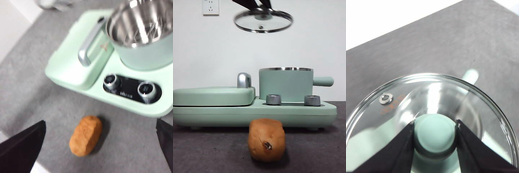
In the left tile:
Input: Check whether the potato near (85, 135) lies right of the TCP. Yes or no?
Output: No
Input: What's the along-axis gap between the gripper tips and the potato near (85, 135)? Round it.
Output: I'd say 18cm.
